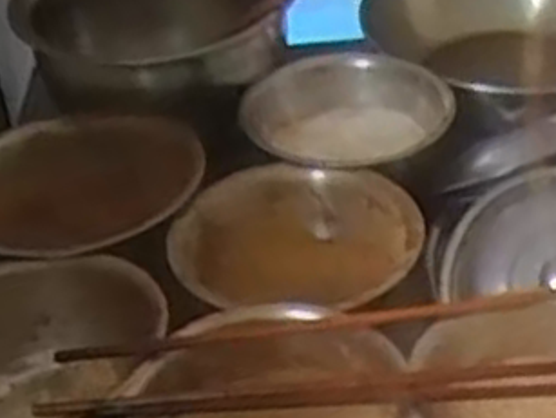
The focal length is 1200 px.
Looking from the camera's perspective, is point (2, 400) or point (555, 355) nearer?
point (555, 355)

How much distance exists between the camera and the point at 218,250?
921mm

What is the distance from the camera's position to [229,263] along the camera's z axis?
91.3 cm

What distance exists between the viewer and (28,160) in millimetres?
1033

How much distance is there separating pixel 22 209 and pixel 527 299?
0.45 metres

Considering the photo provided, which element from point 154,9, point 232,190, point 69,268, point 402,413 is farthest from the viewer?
point 154,9

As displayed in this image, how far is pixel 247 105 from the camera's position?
1.11m

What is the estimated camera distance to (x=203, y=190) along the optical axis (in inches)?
38.33

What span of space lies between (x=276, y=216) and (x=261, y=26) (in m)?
0.18

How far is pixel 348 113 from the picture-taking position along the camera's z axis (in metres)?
1.08

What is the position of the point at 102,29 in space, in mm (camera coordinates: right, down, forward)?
(-163, -167, 1133)

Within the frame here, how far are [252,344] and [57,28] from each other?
16.89 inches

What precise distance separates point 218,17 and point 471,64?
27.2 cm

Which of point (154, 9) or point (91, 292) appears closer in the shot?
point (91, 292)

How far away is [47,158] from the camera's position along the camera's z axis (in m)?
1.04

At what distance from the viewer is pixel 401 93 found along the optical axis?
3.547 feet

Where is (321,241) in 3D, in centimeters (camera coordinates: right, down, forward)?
(3.5, 2.6, 95.3)

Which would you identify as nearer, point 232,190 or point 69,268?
point 69,268

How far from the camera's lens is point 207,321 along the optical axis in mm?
825

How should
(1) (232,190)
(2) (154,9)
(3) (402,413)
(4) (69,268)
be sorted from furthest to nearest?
(2) (154,9) > (1) (232,190) > (4) (69,268) > (3) (402,413)

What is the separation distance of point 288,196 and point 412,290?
0.15 metres

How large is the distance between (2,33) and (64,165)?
0.27 meters

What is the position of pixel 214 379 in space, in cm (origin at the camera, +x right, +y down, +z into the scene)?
(-4.2, 11.4, 80.7)
